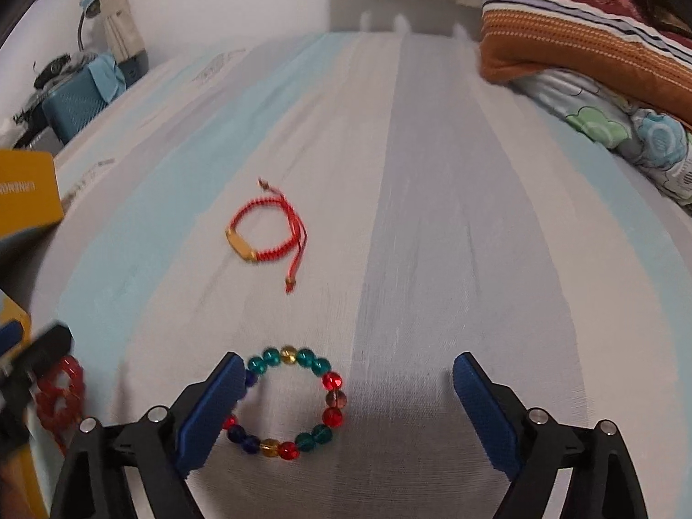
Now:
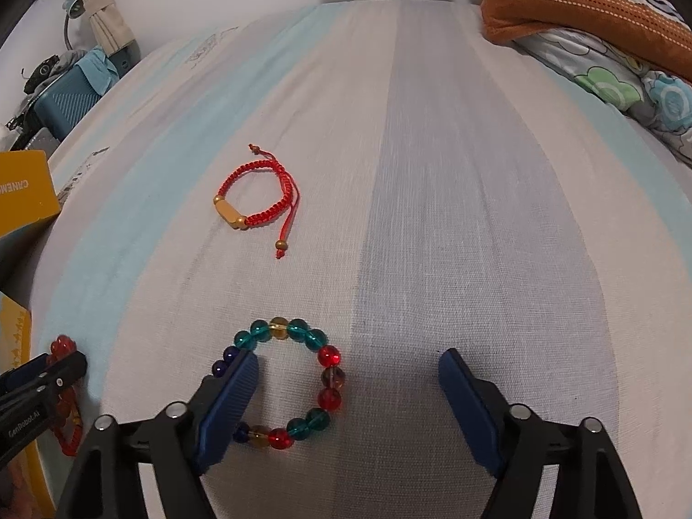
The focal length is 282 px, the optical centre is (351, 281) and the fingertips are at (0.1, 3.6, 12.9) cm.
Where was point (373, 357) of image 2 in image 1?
[369, 381]
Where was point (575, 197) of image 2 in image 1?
[554, 240]
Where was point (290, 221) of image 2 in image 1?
[298, 259]
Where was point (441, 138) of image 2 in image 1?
[435, 183]
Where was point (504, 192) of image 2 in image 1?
[489, 237]
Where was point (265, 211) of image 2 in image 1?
[275, 248]
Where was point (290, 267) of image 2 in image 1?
[297, 301]
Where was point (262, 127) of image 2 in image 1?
[270, 159]
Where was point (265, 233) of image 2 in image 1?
[275, 268]
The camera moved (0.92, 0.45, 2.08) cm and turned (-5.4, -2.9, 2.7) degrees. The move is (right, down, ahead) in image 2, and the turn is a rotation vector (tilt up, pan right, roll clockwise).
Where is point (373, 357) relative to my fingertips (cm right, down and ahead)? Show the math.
Same point in image 1: (369, 381)
Lens distortion: small
Corrected for the turn = (369, 381) rotated by (5.4, 2.9, -2.7) degrees = (387, 351)
Shift in x = 387 - 373 = 14 px
Pixels from centre = 387 - 351 = 36 px
Depth = (focal length * move right - pixels from centre * move ahead) / shift = (282 * 0.92 - 36 * 2.08) / 14 = (259.44 - 74.88) / 14 = 184.56 / 14 = 13.2 cm
Right of the camera = (x - centre x) * depth / focal length = (373 - 351) * 13.2 / 282 = 1.0 cm
Down from the camera = (y - centre y) * depth / focal length = (357 - 281) * 13.2 / 282 = 3.6 cm
From the fingertips = (right, down, depth) - fingertips = (1.0, 3.6, 13.2) - (0.1, 3.6, 12.9) = (0.9, 0.0, 0.3) cm
Between the fingers? yes
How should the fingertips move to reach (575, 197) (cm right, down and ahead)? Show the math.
Same point in image 1: (554, 240)
Lens distortion: too large to triangulate
Depth: about 15.9 cm
Right of the camera: about 17.2 cm
Down from the camera: about -6.5 cm
From the fingertips = (right, down, depth) - fingertips = (17.2, -6.5, 15.9) - (0.1, 3.6, 12.9) = (17.1, -10.1, 3.0) cm
Between the fingers? no
